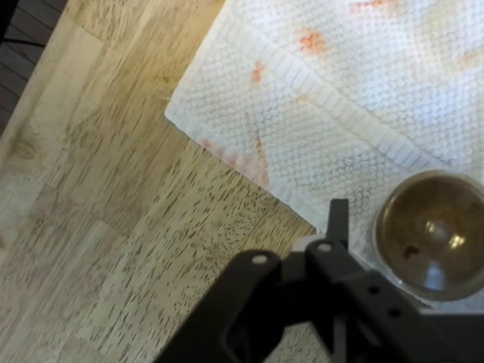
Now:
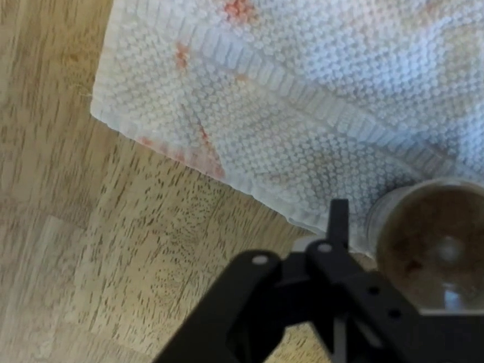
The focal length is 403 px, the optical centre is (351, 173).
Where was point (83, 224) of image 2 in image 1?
[127, 232]
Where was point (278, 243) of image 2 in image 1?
hidden
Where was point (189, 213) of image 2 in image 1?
[230, 229]
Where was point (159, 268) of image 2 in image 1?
[187, 284]
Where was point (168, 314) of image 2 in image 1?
hidden
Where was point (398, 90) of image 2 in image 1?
[434, 122]
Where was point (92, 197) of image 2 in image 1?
[143, 206]
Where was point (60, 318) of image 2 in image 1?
[73, 334]
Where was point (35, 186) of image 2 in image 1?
[94, 189]
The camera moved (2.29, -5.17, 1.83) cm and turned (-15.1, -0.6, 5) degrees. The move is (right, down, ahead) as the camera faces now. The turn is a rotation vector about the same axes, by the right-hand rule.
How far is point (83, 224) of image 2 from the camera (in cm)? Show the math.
In image 1: (127, 232)
Lens distortion: small
With the camera's turn undone = (127, 232) rotated by (15.1, 0.6, -5) degrees = (136, 144)
Disparity in y = 144 − 224 = -80 px
Pixels from centre = 144 − 173 = -29 px
Depth = (focal length × move down − pixels from centre × move ahead) ÷ disparity = (403 × (-5.17) − (-29) × 1.83) ÷ (-80) = (-2083.51 − (-53.07)) ÷ (-80) = -2030.44 ÷ (-80) = 25.4 cm
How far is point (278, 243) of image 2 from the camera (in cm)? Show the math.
In image 1: hidden, so can't triangulate
Estimated depth ≈ 24.8 cm
